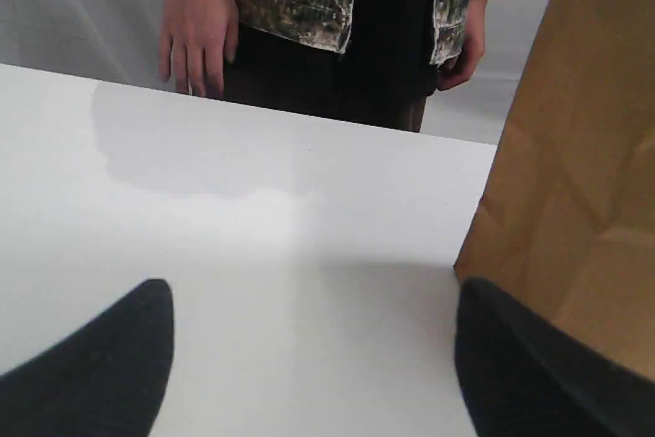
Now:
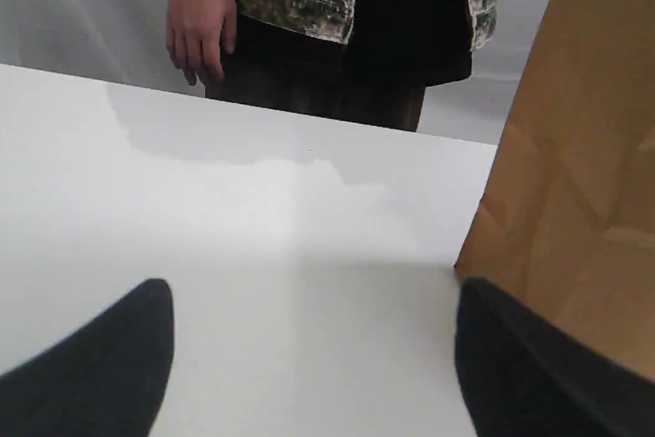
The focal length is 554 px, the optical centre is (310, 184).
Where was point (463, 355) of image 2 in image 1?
on the gripper
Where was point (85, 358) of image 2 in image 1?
on the gripper
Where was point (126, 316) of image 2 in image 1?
on the gripper
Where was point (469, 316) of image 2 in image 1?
on the gripper
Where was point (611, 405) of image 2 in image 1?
on the gripper
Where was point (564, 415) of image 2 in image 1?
on the gripper
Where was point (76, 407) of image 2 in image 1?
on the gripper
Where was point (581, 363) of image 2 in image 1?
on the gripper
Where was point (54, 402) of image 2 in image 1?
on the gripper
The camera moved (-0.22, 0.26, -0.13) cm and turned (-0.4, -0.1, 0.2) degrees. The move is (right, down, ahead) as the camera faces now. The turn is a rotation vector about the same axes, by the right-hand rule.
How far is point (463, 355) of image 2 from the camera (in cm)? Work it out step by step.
In image 1: it moves with the camera, so can't triangulate
Estimated depth ≈ 11.7 cm
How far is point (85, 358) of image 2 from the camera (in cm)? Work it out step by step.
In image 1: it moves with the camera, so can't triangulate
Estimated depth ≈ 8.2 cm
